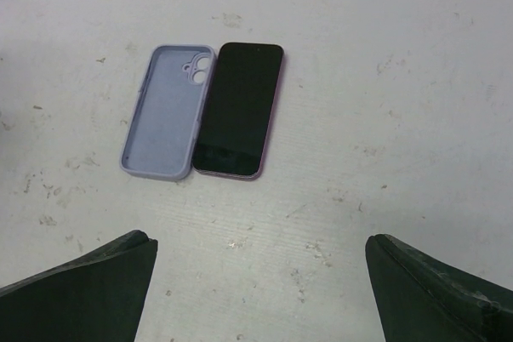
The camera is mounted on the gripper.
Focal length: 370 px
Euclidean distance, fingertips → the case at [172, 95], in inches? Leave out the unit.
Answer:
11.6
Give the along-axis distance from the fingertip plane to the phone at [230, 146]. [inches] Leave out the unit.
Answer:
7.4
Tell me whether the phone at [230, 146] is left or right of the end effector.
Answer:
left
